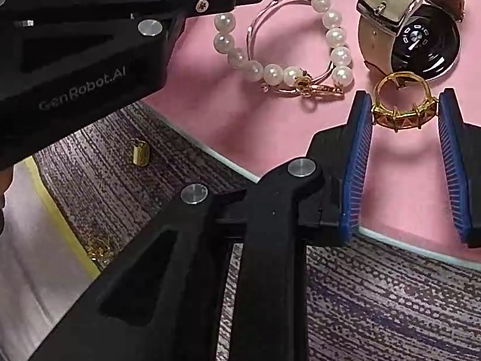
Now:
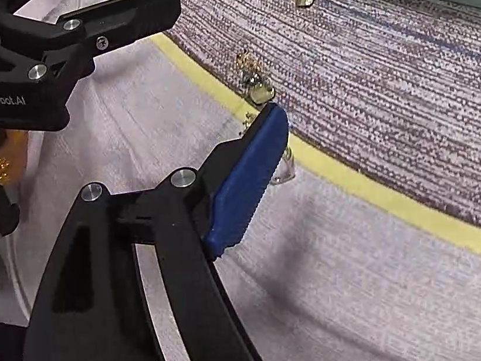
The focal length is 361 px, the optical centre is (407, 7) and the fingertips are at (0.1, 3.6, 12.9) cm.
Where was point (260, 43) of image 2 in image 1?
[107, 211]
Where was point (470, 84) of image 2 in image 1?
[320, 332]
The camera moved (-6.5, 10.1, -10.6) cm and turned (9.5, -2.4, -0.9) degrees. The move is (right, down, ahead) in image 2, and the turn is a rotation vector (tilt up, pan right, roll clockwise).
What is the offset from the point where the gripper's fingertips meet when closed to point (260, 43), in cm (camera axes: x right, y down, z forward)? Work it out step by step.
Same point in image 1: (107, 211)
Lens distortion: too large to triangulate
Depth by eye: about 20.9 cm
Right of the camera: about -9.1 cm
Down from the camera: about 2.2 cm
From the fingertips = (right, down, depth) - fingertips = (-9.1, 2.2, 20.9) - (0.1, 3.6, 12.9) = (-9.2, -1.4, 8.0) cm
Between the fingers? no
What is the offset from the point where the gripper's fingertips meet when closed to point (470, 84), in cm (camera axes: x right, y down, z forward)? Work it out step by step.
Same point in image 1: (320, 332)
Lens distortion: too large to triangulate
Depth by eye: about 18.0 cm
Right of the camera = (x - centre x) * depth / focal length = (470 - 407) * 18.0 / 361 = 3.1 cm
Down from the camera = (y - centre y) * depth / focal length = (84 - 7) * 18.0 / 361 = 3.8 cm
From the fingertips = (right, down, depth) - fingertips = (3.1, 3.8, 18.0) - (0.1, 3.6, 12.9) = (3.0, 0.2, 5.1) cm
Between the fingers? no
